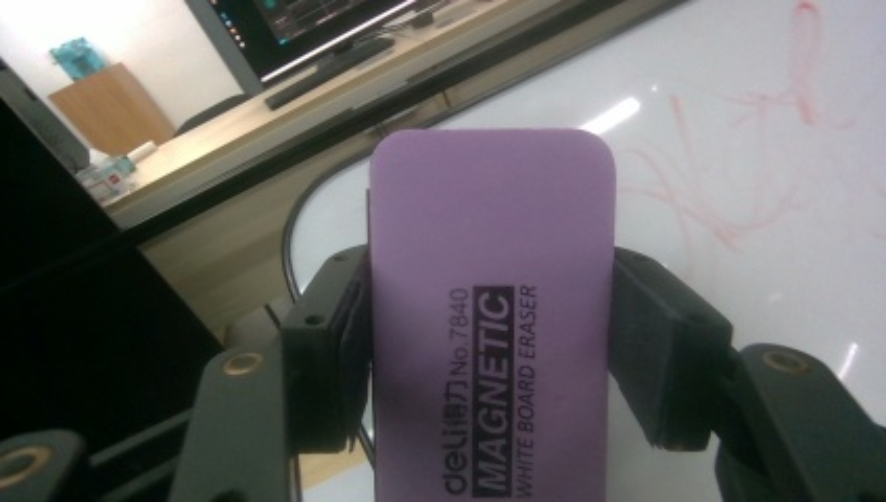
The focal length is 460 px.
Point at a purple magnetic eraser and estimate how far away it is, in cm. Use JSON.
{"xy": [494, 199], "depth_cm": 8.5}
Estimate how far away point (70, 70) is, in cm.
409.7
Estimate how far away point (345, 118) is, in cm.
122.8
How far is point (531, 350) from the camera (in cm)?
8.5
